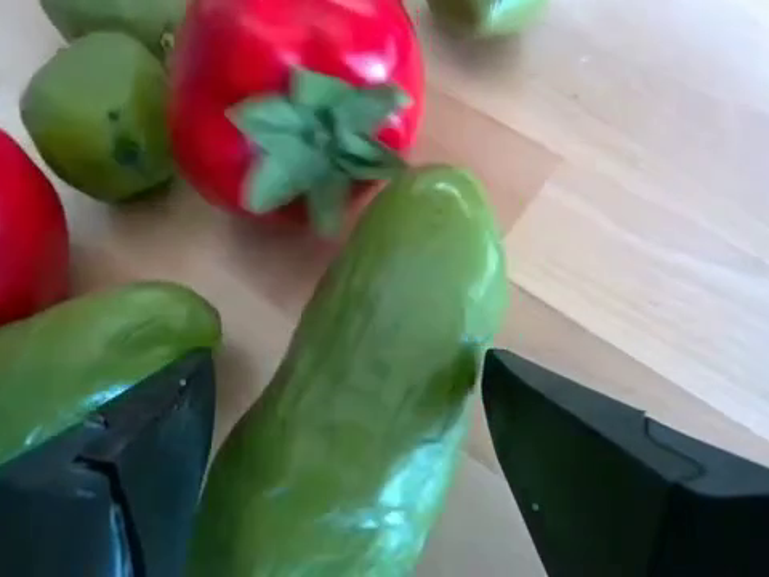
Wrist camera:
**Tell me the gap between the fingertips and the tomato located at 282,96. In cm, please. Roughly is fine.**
7 cm

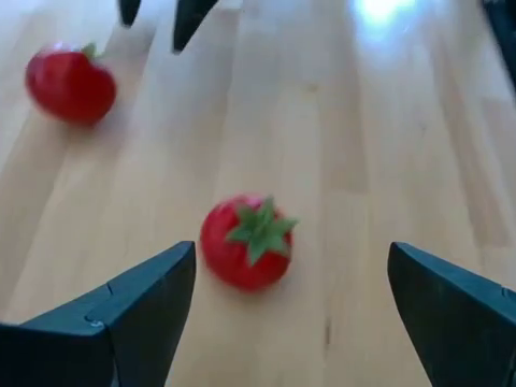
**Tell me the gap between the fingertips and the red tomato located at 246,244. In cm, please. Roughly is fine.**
13 cm

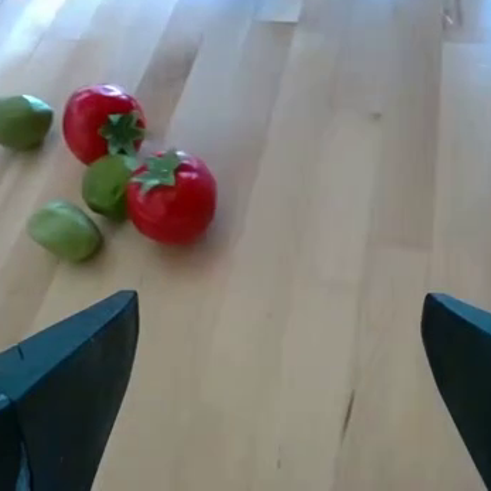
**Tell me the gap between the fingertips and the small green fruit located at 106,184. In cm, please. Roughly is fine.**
27 cm

